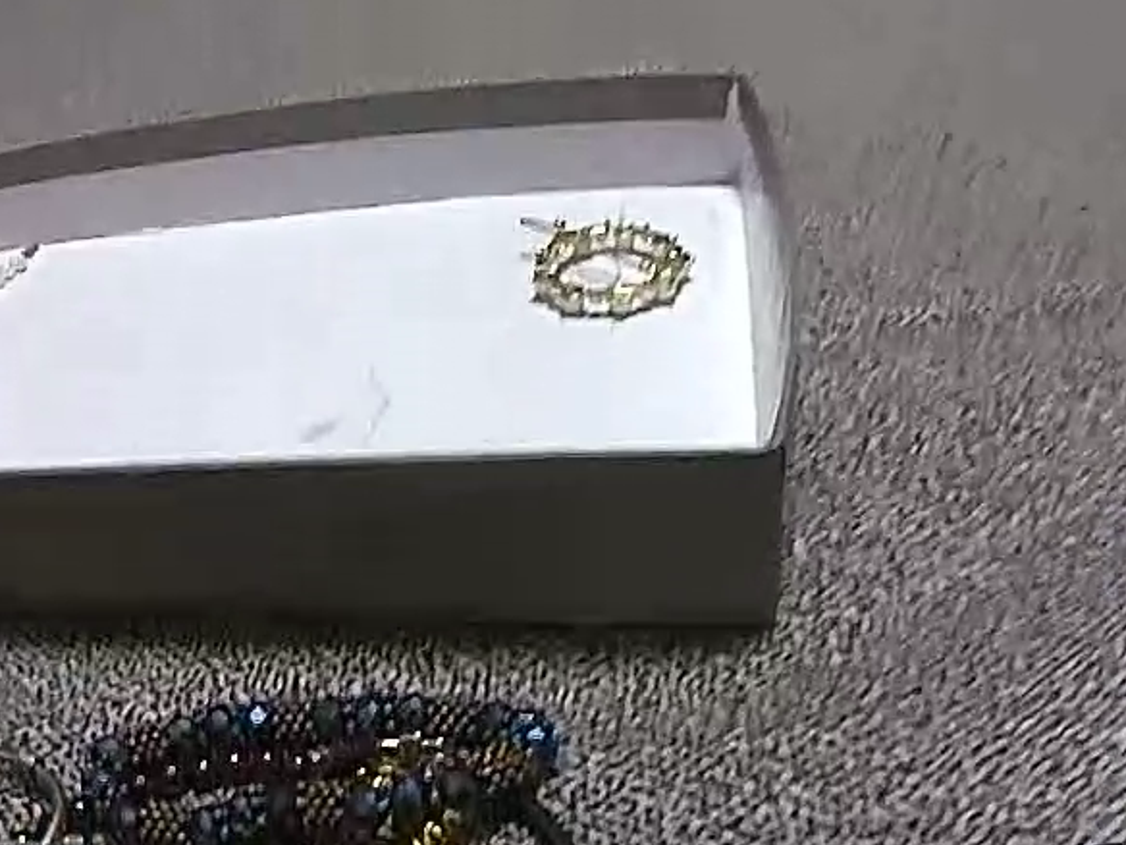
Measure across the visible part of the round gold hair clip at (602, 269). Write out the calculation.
Real size ≈ 4.1 cm
Edges: (533, 269), (691, 269)
Size in the image = 691 - 533 = 158 px
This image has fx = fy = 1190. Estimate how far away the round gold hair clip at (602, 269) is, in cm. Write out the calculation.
Depth = focal length * real size / size in the image = 1190 * 4.1 / 158 = 30.9 cm
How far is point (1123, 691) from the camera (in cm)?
17.5
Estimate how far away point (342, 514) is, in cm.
19.3
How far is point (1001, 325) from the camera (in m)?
0.271
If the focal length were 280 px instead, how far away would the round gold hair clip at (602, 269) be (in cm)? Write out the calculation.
Depth = focal length * real size / size in the image = 280 * 4.1 / 158 = 7.3 cm
